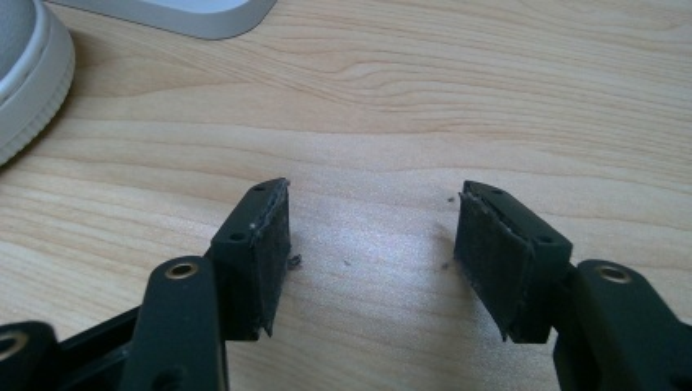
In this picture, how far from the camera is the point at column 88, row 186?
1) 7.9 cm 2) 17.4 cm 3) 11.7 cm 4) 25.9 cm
3
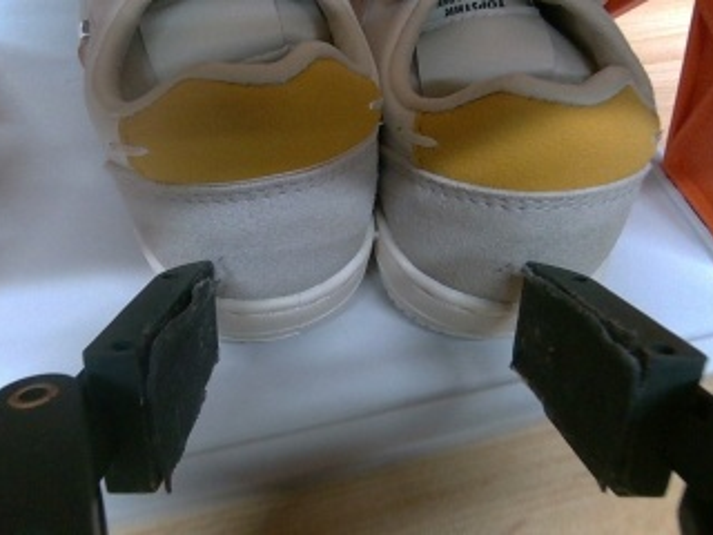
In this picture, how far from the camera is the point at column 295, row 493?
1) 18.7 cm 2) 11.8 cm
2
